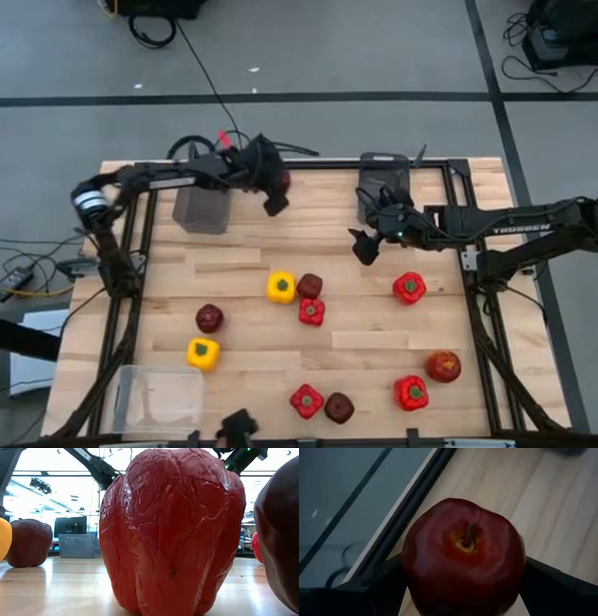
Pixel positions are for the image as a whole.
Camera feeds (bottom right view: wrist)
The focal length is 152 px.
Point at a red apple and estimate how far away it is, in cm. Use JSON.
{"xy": [462, 557], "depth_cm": 6.8}
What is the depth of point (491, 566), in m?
0.067
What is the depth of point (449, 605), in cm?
6.8
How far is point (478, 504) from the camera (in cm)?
22.3
